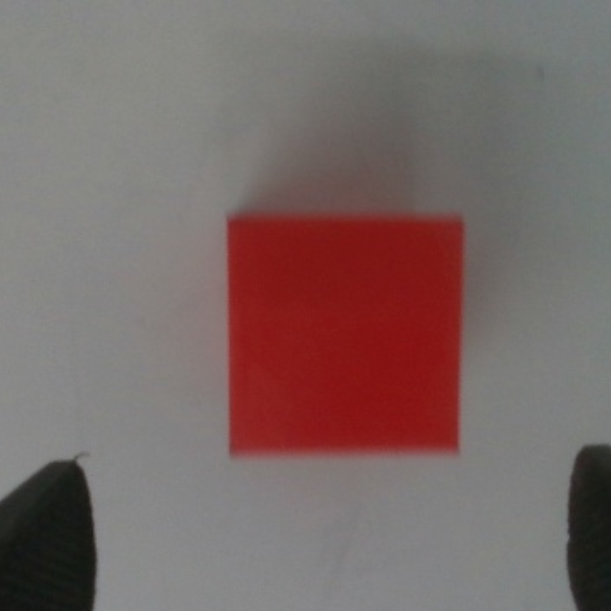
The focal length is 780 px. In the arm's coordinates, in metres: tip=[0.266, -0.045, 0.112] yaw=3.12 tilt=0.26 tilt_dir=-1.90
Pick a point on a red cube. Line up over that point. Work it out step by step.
Red cube: pixel (346, 333)
Going straight down, the gripper lands at: (313, 422)
Offset right in the picture ≈ 0.008 m
Offset up in the picture ≈ 0.018 m
Picture right, in the arm's axes = (cos(yaw), sin(yaw)) = (cos(3.12), sin(3.12)) = (-1.000, 0.022)
Picture up, in the arm's axes = (-sin(yaw), cos(yaw)) = (-0.022, -1.000)
Move = offset right · picture right + offset up · picture up = 0.008 · (-1.000, 0.022) + 0.018 · (-0.022, -1.000) = (-0.008, -0.018) m
Goal = tip + move = (0.266, -0.045) + (-0.008, -0.018) = (0.258, -0.063) m
Length of the move = √((-0.008)² + (-0.018)²) = 0.01970 m
Lined up before moving (within 0.02 m)? 0.01970 < 0.02, so yes
